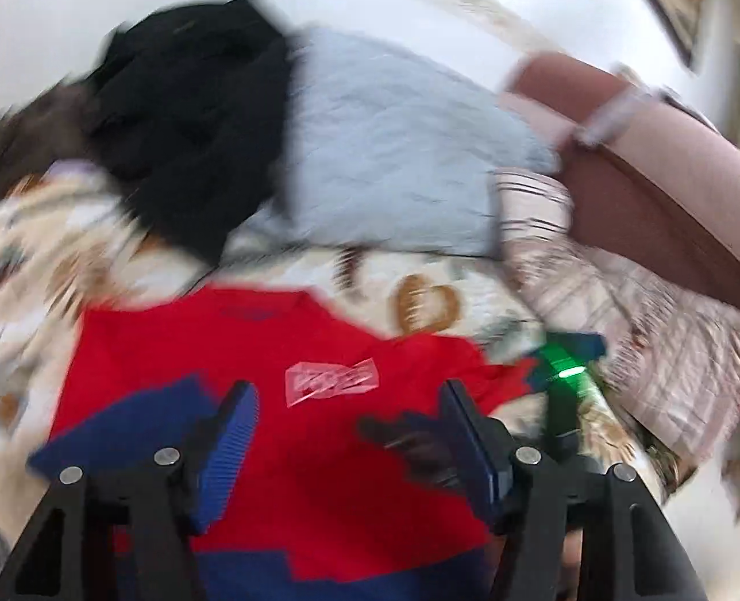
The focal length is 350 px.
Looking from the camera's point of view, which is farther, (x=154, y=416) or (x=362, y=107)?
(x=362, y=107)

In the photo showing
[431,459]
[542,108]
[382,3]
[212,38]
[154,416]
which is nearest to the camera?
[431,459]

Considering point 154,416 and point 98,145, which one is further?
point 98,145

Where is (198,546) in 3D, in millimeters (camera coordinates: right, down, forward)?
(-119, 178, 186)

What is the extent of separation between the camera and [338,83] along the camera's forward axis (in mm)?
444

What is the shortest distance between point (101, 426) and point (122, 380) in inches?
2.21

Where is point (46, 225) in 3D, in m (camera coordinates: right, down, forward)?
(-0.451, -0.104, 0.332)

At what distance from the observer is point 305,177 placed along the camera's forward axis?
0.461 meters

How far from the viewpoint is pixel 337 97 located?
1.479ft

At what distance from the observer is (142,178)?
39.0 cm

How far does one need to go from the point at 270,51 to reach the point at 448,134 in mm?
331

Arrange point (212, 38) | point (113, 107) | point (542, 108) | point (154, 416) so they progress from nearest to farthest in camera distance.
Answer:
point (154, 416) < point (113, 107) < point (212, 38) < point (542, 108)

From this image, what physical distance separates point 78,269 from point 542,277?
0.725m

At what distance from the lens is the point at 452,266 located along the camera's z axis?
0.611 metres

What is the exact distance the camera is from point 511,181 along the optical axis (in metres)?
0.625

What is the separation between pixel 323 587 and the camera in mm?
192

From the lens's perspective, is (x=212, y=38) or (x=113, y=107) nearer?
(x=113, y=107)

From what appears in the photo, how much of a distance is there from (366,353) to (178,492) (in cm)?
32.6

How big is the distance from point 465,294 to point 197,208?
1.371 ft

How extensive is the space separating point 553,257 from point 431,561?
57.2cm

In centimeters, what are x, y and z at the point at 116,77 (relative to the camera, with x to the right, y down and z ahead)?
(-39.1, -35.0, 36.3)

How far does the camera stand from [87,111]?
37.6cm

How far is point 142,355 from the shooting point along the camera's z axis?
0.281 m
